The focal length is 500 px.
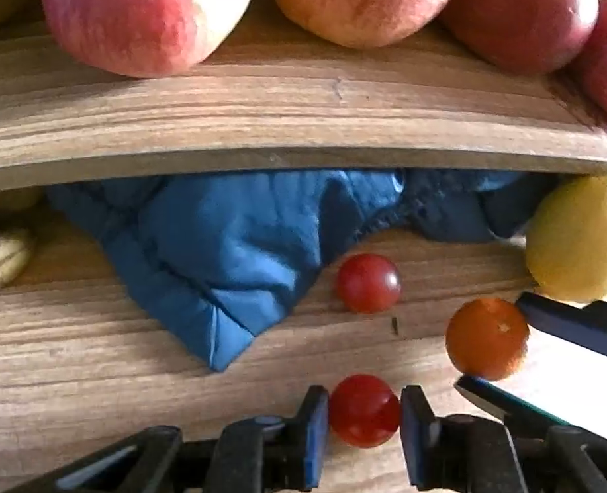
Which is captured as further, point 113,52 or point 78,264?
point 78,264

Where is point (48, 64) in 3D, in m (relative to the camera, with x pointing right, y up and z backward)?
(-0.084, 0.059, -0.136)

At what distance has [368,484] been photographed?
161mm

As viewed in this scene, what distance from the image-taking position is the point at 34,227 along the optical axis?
0.179 m

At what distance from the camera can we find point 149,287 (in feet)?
0.553

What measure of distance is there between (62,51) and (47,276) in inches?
3.29

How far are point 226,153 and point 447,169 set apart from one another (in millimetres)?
82

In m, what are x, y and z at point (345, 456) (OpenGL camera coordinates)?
(0.014, -0.075, -0.164)

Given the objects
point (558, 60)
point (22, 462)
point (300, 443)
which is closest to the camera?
point (300, 443)

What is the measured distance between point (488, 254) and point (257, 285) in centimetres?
11.4

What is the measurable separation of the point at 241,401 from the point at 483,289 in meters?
0.119

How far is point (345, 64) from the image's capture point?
16.3 cm

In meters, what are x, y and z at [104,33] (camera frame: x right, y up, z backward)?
(-0.051, 0.054, -0.109)

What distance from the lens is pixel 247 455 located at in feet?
0.272

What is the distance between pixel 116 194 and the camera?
15.9 centimetres

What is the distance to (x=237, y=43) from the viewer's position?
0.512 feet

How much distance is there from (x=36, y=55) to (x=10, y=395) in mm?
116

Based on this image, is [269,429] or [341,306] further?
[341,306]

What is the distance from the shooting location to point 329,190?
164mm

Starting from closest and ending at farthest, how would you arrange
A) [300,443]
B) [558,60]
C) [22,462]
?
[300,443], [22,462], [558,60]

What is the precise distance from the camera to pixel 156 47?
0.116 metres

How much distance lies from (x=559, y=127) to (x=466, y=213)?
5.7 cm
